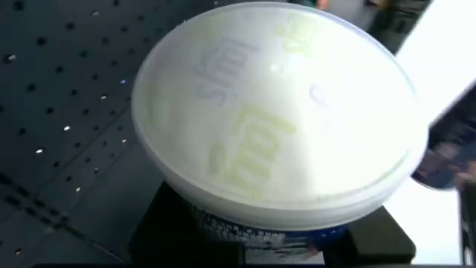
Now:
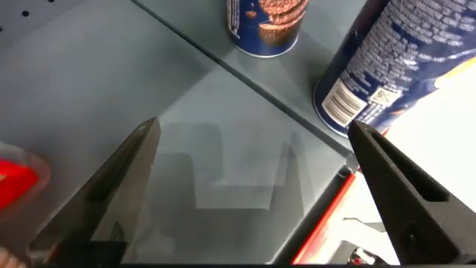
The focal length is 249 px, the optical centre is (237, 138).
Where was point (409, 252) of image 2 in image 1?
on the gripper
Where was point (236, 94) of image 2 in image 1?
out of view
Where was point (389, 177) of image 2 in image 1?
on the gripper
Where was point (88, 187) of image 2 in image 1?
on the gripper
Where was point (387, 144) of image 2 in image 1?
on the gripper
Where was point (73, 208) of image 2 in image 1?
on the gripper
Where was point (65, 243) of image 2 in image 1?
on the gripper
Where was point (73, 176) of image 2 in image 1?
out of view
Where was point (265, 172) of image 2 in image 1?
out of view
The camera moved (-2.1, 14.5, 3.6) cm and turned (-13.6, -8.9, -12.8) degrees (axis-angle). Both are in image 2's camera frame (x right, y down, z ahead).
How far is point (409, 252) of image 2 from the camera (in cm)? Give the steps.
In image 1: it moves with the camera, so can't triangulate
Estimated depth ≈ 8.5 cm
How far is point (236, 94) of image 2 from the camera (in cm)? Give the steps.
In image 1: out of view, so can't triangulate
Estimated depth ≈ 21.5 cm
